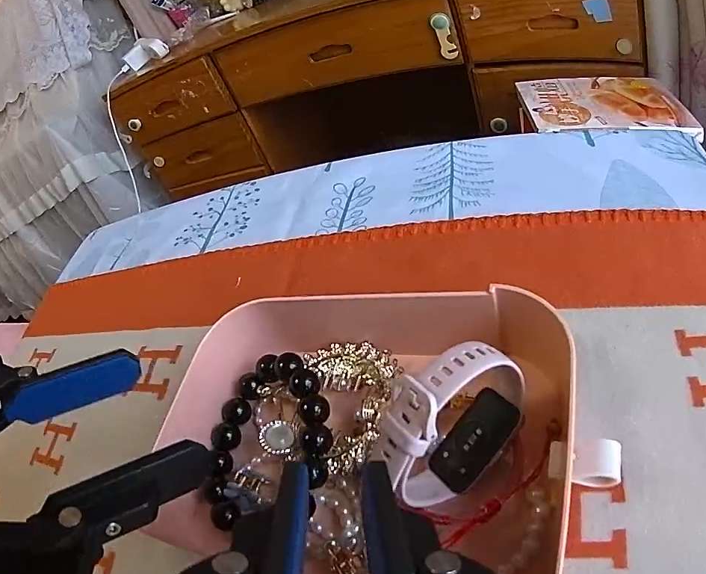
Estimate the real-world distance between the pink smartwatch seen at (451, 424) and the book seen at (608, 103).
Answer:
Taking depth into account, the pink smartwatch seen at (451, 424) and the book seen at (608, 103) are 22.1 inches apart.
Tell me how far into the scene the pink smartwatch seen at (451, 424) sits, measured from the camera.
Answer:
The distance between the camera and the pink smartwatch seen at (451, 424) comes out to 7.5 inches.
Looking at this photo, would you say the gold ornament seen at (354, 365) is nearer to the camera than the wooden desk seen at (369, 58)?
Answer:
yes
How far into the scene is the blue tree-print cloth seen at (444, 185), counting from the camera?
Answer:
Looking through the camera, the blue tree-print cloth seen at (444, 185) is about 12.9 inches away.
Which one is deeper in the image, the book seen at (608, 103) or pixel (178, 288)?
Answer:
Seen from the camera, of pixel (178, 288) and the book seen at (608, 103) the further one is the book seen at (608, 103).
